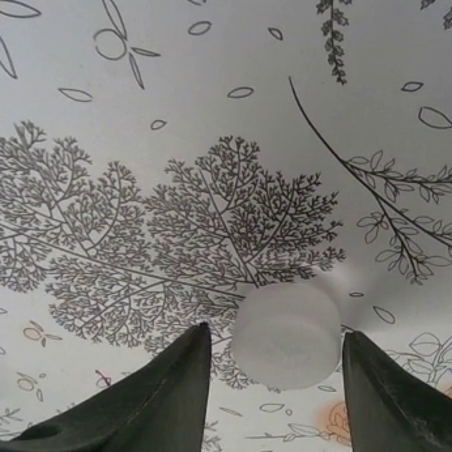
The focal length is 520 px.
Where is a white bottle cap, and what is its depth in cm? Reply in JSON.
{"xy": [286, 332], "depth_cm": 13.9}
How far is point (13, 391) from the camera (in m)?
0.19
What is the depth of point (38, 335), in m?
0.17
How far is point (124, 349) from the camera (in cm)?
16.8
